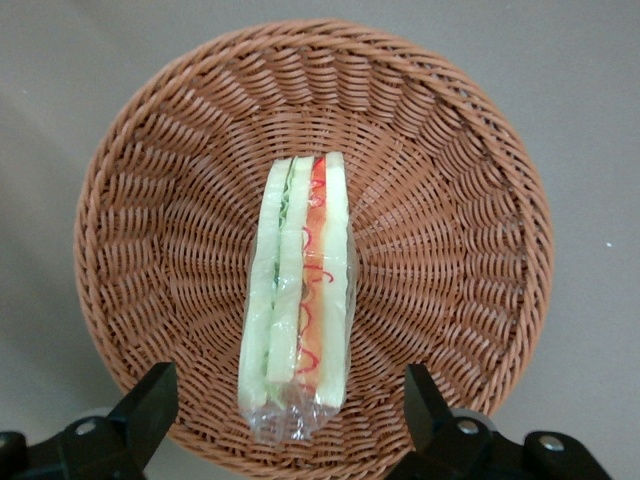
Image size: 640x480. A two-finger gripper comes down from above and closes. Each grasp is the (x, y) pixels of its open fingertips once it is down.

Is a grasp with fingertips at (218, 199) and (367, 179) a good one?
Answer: No

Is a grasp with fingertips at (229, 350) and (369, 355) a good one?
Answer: Yes

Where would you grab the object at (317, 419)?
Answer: [[224, 330], [367, 340]]

